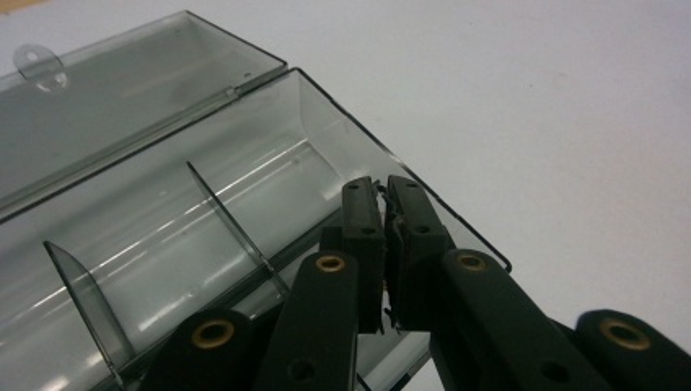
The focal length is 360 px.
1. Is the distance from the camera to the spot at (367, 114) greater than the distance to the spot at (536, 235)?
Yes.
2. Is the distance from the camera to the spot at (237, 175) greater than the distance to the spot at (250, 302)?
Yes.
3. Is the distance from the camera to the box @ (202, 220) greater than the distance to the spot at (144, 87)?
No.
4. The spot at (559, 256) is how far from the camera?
17.5 centimeters.
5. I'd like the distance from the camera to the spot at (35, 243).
15.5 centimeters.
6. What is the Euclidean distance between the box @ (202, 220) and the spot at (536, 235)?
16.7 centimeters.
